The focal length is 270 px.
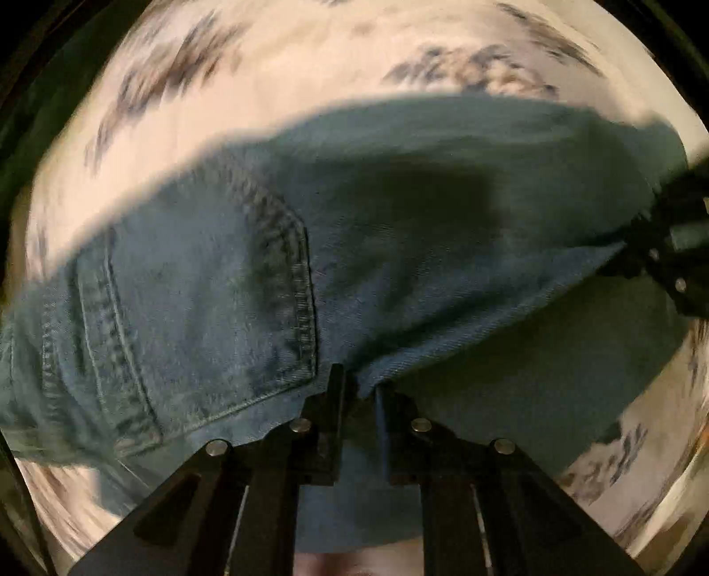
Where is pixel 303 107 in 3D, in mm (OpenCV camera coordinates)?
(-38, -140, 160)

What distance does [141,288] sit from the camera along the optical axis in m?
0.13

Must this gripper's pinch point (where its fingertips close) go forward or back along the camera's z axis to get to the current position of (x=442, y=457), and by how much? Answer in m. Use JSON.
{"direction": "back", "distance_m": 0.068}

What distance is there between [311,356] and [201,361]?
2.50 inches

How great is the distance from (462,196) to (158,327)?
0.19 m

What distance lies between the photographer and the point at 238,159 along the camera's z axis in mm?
142

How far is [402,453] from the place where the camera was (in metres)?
0.07

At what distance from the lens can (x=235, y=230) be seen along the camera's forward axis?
13.4cm

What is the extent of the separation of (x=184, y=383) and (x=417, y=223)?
0.509 feet

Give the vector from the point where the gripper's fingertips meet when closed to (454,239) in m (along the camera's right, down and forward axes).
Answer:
(0.051, -0.066, 0.002)

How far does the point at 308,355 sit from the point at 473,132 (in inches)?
6.70

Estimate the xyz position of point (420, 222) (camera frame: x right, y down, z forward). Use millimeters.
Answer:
(33, -40, 134)

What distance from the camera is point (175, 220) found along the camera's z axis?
138mm

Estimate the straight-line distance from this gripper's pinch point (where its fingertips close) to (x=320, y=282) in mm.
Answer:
47

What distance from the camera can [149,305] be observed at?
131 mm

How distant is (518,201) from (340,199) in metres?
0.11

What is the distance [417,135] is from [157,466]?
0.879 ft

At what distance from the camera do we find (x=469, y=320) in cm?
12.5

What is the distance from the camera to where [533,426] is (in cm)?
11.7

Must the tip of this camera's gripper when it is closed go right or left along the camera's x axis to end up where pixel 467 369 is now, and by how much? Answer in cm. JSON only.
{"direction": "right", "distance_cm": 5.6}

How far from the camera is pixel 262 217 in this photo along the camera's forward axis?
0.14 meters

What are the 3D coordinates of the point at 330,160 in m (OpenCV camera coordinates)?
(-0.014, -0.078, 0.138)
